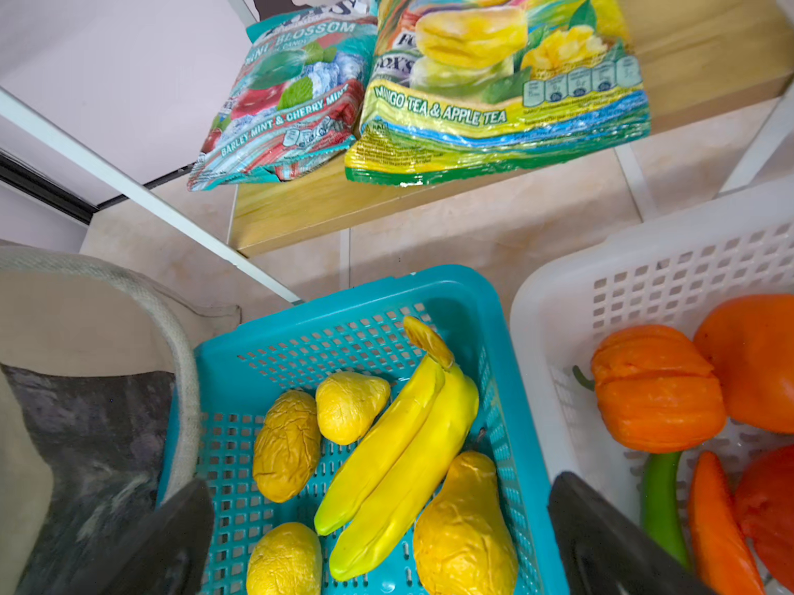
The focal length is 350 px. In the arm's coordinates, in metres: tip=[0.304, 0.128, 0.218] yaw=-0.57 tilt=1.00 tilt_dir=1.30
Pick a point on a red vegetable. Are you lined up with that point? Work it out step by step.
Red vegetable: pixel (790, 495)
Where the gripper would land, going straight down: (481, 487)
Offset right in the image ≈ 0.143 m
Offset up in the image ≈ -0.004 m
Image right, in the arm's axes = (cos(yaw), sin(yaw)) = (cos(-0.57), sin(-0.57)) = (0.842, -0.540)
Image up, in the arm's axes = (-sin(yaw), cos(yaw)) = (0.540, 0.842)
Move = offset right × image right + offset up × image up = 0.143 × (0.842, -0.540) + (-0.004) × (0.540, 0.842) = (0.118, -0.081) m
New position = tip + move = (0.304, 0.128) + (0.118, -0.081) = (0.422, 0.047) m
Length of the move = √(0.118² + (-0.081)²) = 0.143 m
Lined up (within 0.02 m)? 0.143 ≥ 0.02, so no
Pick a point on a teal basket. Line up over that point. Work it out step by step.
Teal basket: pixel (341, 331)
Where the gripper would land, going straight down: (481, 487)
Offset right in the image ≈ -0.083 m
Offset up in the image ≈ 0.100 m
Image right, in the arm's axes = (cos(yaw), sin(yaw)) = (cos(-0.57), sin(-0.57)) = (0.842, -0.540)
Image up, in the arm's axes = (-sin(yaw), cos(yaw)) = (0.540, 0.842)
Move = offset right × image right + offset up × image up = -0.083 × (0.842, -0.540) + 0.100 × (0.540, 0.842) = (-0.016, 0.129) m
New position = tip + move = (0.304, 0.128) + (-0.016, 0.129) = (0.288, 0.257) m
Length of the move = √((-0.016)² + 0.129²) = 0.130 m
Lined up before the move (within 0.02 m)? 0.130 ≥ 0.02, so no
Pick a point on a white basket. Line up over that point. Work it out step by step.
White basket: pixel (769, 238)
Where the gripper would land, going straight down: (481, 487)
Offset right in the image ≈ 0.167 m
Offset up in the image ≈ 0.105 m
Image right, in the arm's axes = (cos(yaw), sin(yaw)) = (cos(-0.57), sin(-0.57)) = (0.842, -0.540)
Image up, in the arm's axes = (-sin(yaw), cos(yaw)) = (0.540, 0.842)
Move = offset right × image right + offset up × image up = 0.167 × (0.842, -0.540) + 0.105 × (0.540, 0.842) = (0.197, -0.002) m
New position = tip + move = (0.304, 0.128) + (0.197, -0.002) = (0.501, 0.126) m
Length of the move = √(0.197² + (-0.002)²) = 0.197 m
Lined up before the move (within 0.02 m)? 0.197 ≥ 0.02, so no
